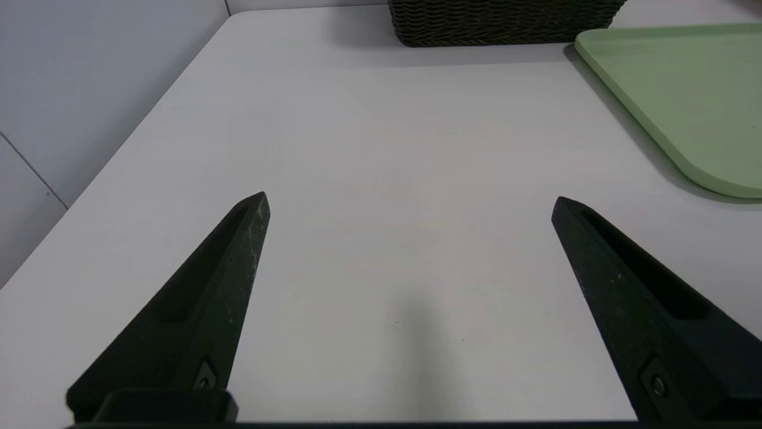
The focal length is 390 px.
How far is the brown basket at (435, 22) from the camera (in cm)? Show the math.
Actual span: about 23.7 cm
Opposite edges: (393, 23), (609, 23)
Span in the image = 609 - 393 = 216 px
Distance = focal length * actual span / span in the image = 390 * 23.7 / 216 = 42.8 cm
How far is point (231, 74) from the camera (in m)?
0.415
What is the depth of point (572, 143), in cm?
29.6
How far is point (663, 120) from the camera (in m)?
0.308
